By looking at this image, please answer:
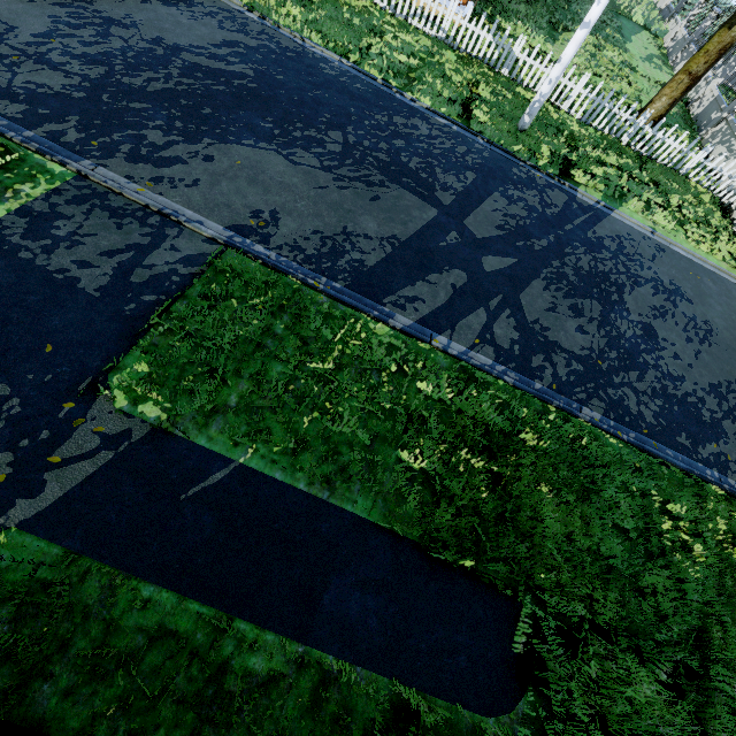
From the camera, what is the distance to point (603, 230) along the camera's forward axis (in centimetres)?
921

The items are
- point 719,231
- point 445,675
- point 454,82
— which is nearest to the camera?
point 445,675

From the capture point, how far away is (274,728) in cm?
306

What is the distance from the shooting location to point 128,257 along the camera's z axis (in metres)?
4.82

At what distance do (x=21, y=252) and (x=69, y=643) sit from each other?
4.23 meters

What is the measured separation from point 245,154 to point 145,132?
156 cm

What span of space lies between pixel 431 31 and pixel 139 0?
8082 mm

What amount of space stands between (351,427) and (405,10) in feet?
43.8

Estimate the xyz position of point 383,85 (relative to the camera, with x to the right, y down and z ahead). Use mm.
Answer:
(395, -7186, 9367)

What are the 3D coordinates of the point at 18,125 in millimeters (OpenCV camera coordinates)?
(-5094, -3533, 5371)

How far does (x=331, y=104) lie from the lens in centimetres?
816

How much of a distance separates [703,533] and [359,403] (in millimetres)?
5769

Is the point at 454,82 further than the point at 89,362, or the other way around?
the point at 454,82

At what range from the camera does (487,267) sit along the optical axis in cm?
709

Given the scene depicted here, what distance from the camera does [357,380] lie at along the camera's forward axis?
493 cm

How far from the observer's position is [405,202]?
726 cm

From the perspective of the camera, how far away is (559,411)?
583cm

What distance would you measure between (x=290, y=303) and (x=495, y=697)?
202 inches

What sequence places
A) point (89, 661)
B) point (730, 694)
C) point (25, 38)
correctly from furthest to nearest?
point (25, 38), point (730, 694), point (89, 661)

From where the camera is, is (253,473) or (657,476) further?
(657,476)

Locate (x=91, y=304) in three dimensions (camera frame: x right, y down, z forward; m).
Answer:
(-3.26, -0.75, 4.33)

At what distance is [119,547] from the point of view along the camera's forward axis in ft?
10.9
